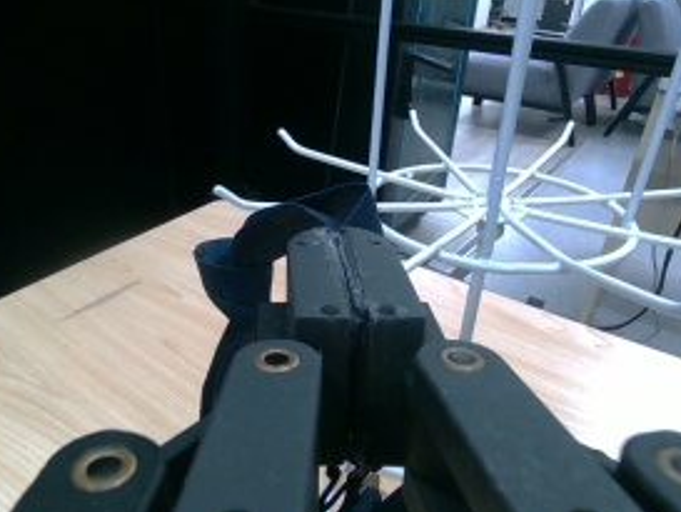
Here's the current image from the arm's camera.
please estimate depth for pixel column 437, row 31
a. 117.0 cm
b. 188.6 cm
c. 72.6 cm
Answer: a.
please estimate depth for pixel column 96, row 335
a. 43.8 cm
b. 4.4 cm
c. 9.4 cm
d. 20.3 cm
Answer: a.
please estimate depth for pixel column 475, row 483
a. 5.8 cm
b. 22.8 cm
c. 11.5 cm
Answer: a.
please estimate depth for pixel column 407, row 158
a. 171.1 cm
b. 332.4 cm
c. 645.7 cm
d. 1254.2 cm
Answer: a.
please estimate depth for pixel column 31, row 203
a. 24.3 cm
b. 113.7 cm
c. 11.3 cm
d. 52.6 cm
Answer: b.
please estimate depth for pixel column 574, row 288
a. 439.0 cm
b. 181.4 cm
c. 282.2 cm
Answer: b.
